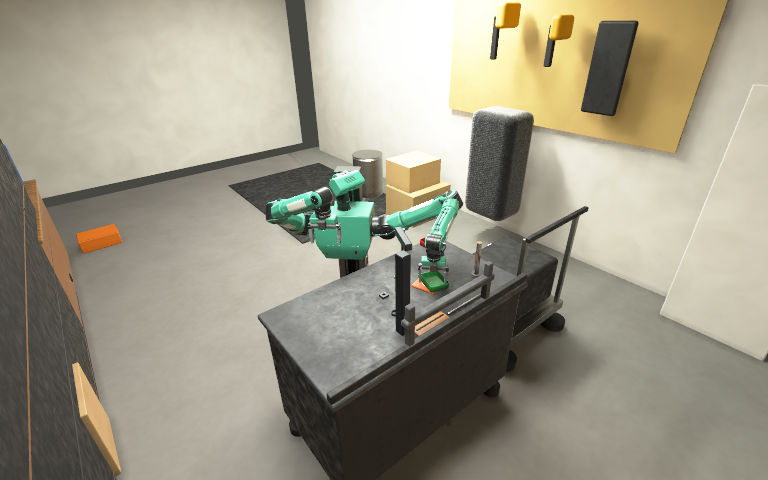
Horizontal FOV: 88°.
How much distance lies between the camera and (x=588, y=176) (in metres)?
3.297

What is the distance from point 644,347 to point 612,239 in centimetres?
97.9

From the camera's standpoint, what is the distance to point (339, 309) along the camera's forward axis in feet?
5.982

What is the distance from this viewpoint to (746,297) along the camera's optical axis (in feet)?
8.172

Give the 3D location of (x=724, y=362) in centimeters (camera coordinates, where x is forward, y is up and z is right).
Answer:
(253.9, -77.7, 216.0)

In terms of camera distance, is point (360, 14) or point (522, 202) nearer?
point (522, 202)

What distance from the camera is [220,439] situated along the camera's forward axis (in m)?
2.145

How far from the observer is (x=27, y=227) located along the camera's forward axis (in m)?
2.345

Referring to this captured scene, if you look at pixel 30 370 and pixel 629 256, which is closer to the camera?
pixel 30 370

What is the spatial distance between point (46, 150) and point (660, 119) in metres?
6.491

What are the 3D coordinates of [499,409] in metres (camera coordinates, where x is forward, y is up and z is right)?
(2.272, -0.962, 0.656)

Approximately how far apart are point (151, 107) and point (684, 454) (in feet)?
21.461

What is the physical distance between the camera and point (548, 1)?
3054mm

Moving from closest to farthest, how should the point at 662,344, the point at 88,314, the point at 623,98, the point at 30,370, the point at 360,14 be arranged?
the point at 30,370 → the point at 662,344 → the point at 623,98 → the point at 88,314 → the point at 360,14

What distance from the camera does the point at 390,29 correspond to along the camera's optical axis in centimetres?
452.9

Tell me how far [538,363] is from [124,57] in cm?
590.1

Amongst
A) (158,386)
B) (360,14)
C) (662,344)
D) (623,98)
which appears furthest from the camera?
(360,14)

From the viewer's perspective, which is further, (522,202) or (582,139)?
(522,202)

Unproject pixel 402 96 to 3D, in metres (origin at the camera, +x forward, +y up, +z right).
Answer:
(4.728, 1.695, 0.219)

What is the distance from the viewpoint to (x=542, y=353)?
263.7 cm

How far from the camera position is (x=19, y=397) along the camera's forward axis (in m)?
1.158

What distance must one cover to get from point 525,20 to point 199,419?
3.676 m

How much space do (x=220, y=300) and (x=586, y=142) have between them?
3200 millimetres
